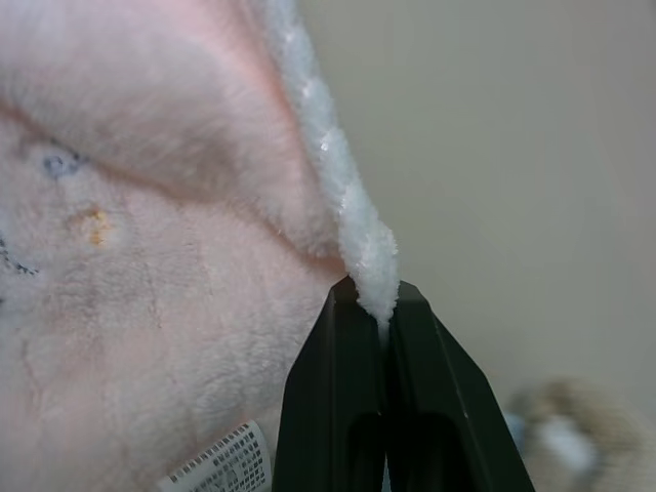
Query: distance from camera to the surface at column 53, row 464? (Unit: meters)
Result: 0.082 meters
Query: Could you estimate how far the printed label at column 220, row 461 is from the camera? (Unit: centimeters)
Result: 9.1 centimeters
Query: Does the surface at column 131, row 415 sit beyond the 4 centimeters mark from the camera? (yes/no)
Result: Yes
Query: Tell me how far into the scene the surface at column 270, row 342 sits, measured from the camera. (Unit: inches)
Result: 3.9 inches
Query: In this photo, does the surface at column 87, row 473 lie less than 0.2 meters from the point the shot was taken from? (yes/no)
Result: Yes
